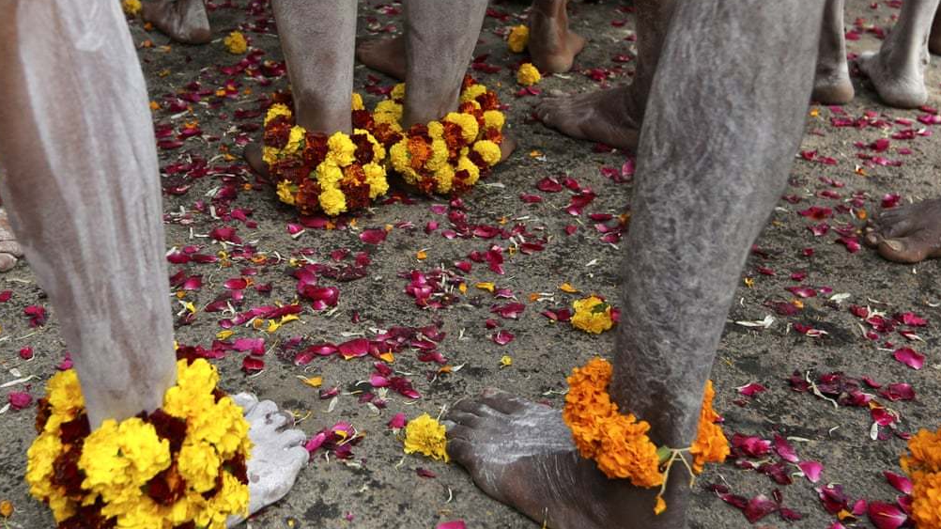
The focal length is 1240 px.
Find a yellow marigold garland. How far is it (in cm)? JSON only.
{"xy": [143, 475], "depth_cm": 87.3}
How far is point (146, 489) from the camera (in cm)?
88.5
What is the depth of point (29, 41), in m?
0.778
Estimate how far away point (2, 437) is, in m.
1.095
